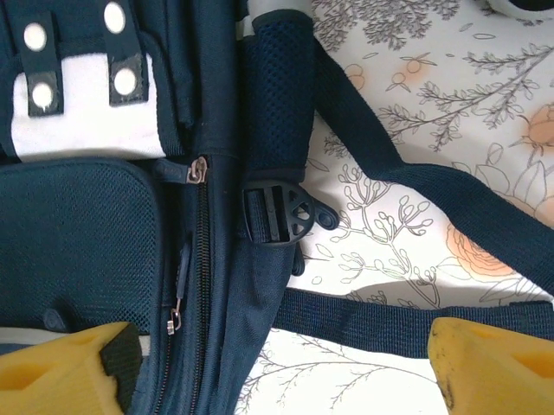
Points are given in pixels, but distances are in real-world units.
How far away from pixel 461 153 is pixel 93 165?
7.47 inches

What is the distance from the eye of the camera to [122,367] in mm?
85

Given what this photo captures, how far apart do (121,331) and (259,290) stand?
0.285ft

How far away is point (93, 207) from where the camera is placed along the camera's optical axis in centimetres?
18.1

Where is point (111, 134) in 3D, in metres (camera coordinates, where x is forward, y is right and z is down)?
(0.186, -0.093, -0.040)

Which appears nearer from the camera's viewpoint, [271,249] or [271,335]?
[271,249]

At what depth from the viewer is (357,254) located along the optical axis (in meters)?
0.181

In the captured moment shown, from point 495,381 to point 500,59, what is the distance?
0.152 meters

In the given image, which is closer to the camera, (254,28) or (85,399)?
(85,399)

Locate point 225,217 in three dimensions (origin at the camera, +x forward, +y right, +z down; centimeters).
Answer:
(16.5, -2.6, 0.5)

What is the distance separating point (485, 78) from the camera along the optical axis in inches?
6.31

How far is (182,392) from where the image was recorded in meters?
0.164

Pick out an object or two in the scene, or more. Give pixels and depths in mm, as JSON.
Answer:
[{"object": "black buckle", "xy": [281, 216], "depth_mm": 157}, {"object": "strap", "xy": [389, 316], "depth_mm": 172}]

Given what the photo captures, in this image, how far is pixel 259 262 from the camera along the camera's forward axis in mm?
166

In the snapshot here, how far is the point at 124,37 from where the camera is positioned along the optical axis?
0.177 metres

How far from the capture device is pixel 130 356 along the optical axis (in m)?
0.089

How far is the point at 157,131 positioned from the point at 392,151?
0.400 feet

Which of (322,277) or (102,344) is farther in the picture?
(322,277)
